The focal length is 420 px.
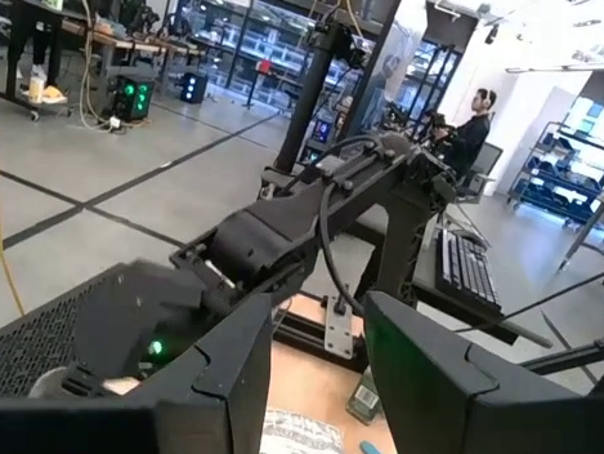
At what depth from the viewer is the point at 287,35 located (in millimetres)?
5490

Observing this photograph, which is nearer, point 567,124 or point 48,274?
point 48,274

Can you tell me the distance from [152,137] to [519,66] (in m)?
4.458

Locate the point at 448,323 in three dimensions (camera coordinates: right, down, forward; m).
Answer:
(0.340, 0.223, 0.987)

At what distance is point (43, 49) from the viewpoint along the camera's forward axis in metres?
3.750

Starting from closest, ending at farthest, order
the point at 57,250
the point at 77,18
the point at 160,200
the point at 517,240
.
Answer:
the point at 57,250
the point at 160,200
the point at 77,18
the point at 517,240

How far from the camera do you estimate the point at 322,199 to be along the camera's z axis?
0.356m

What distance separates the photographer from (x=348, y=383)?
2.211ft

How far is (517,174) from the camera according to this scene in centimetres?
556.7

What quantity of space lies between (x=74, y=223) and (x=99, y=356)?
98.40 inches

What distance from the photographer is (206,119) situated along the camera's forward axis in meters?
5.586

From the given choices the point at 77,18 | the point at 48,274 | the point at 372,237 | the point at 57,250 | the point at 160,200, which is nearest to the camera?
the point at 372,237

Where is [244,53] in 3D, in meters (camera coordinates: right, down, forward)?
(-0.786, -2.337, 5.612)

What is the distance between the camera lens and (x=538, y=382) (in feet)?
0.207

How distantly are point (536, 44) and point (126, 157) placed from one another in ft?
15.869

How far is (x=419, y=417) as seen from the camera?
0.076 metres

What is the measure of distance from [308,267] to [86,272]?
204.6 cm

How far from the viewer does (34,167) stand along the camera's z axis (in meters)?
2.867

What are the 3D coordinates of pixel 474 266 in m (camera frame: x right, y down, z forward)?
(0.453, 0.104, 1.124)

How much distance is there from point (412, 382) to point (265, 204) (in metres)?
0.273

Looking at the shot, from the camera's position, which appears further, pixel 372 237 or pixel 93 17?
pixel 93 17

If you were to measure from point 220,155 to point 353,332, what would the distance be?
4.126 meters

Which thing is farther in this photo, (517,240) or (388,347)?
(517,240)
